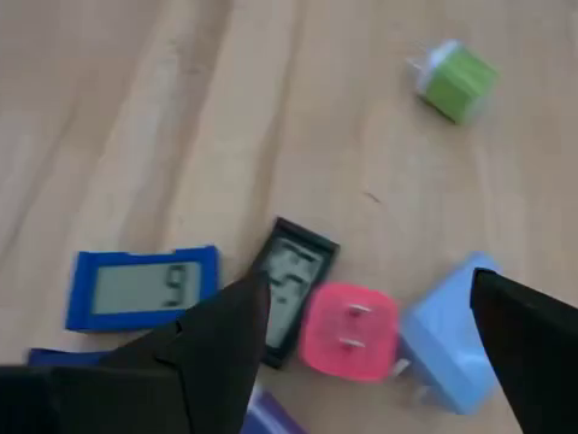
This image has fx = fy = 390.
Question: What's the offset between my fingertips and the blue display near 143,289, per axis of my own frame? No need to be exact.
Answer: 4 inches left, then 1 inch down, then 2 inches forward

Question: How far left/right, up/down and in/out from the fingertips is the light blue block near 456,344? No need to be exact.
Answer: 2 inches right, then 2 inches down, then 1 inch forward

Question: How far to the left or right of where the gripper is pointing is the small black display near 294,281? No need to be exact.
Answer: 1 inch left

Question: Are you pointing at the pink plug cube near 352,332 closely enough that the miss is under 2 inches?
Answer: yes

